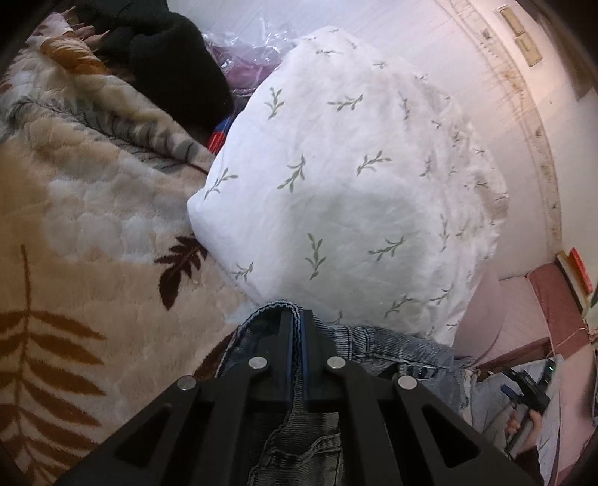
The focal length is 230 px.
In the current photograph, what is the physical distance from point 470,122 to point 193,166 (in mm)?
313

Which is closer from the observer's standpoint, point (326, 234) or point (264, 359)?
point (264, 359)

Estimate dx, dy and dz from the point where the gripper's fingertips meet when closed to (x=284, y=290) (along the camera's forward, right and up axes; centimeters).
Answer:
(2.0, -0.7, 1.3)

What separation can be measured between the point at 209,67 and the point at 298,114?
0.382ft

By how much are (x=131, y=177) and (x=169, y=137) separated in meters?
0.048

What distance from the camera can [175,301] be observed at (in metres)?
0.134

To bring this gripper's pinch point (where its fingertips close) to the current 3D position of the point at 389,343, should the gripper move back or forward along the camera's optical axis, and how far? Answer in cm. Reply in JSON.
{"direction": "forward", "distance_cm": 2.7}

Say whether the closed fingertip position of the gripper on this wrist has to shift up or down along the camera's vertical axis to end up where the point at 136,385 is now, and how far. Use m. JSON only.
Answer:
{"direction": "down", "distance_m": 0.035}

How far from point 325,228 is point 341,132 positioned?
0.216 ft

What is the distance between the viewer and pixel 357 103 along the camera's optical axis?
131 mm

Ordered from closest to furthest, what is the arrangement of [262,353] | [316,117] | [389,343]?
[262,353]
[316,117]
[389,343]

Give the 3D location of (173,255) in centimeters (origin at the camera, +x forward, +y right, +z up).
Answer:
(14.6, -8.6, 0.1)

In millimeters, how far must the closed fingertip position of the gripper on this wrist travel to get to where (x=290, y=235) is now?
49

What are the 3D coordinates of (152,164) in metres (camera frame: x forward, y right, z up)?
(0.145, -0.113, 0.073)

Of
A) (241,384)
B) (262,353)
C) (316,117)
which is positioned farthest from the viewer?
(316,117)

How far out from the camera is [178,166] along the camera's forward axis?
0.160 meters

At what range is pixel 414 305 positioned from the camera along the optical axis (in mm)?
165

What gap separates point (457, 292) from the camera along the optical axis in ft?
0.565

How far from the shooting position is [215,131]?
19.1 centimetres

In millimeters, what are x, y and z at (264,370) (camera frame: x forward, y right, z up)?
(71, -11, -38)

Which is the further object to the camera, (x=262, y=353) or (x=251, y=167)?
(x=251, y=167)

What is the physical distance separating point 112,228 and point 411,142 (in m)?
0.218

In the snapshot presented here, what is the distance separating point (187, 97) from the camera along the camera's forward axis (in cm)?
14.9

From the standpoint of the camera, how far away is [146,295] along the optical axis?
0.395 feet

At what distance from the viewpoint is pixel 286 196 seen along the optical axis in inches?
5.35

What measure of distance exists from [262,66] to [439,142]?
19.6cm

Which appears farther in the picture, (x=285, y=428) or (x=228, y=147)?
(x=228, y=147)
